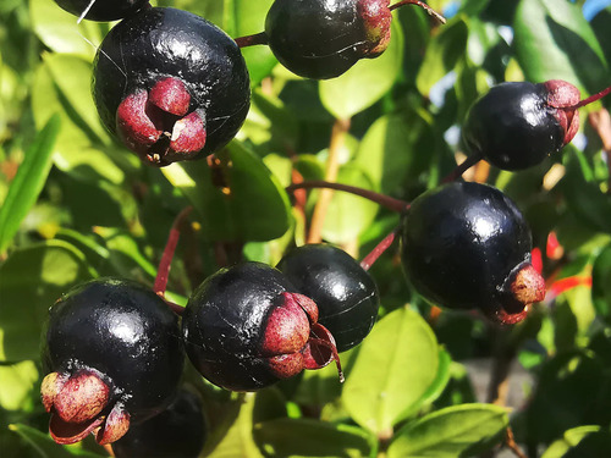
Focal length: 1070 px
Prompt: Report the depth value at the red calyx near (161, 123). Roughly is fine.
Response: About 7 centimeters.

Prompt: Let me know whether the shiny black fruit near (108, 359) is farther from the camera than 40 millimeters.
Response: Yes.

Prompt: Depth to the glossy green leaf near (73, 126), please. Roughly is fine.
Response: About 10 centimeters.

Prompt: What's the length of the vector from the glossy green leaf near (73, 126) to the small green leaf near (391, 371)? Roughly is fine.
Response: About 4 centimeters.

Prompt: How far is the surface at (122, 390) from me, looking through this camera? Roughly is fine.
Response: About 7 centimeters.

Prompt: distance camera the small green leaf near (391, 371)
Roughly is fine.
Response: About 9 centimeters.

